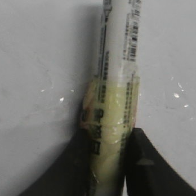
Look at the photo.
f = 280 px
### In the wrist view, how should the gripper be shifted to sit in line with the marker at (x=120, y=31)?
Move 0.00 metres to the right and 0.05 metres up.

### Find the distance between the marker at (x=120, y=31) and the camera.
Close to 0.10 metres.

